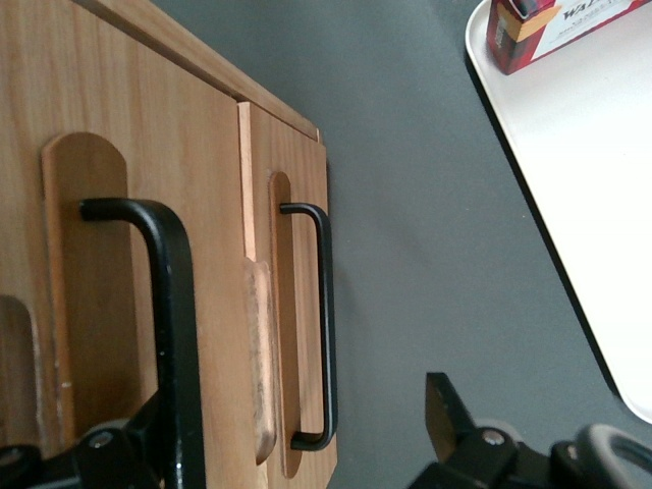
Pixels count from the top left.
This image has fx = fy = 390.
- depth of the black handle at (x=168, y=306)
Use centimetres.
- 11.5 cm.
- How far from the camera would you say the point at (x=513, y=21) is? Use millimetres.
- Depth: 254 mm.
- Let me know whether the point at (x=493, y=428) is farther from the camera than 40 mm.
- yes
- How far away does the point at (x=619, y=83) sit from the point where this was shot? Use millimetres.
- 309 mm from the camera.
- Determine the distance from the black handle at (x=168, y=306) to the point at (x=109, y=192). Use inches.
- That's roughly 1.9 in.
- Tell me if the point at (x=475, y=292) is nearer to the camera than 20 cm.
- no
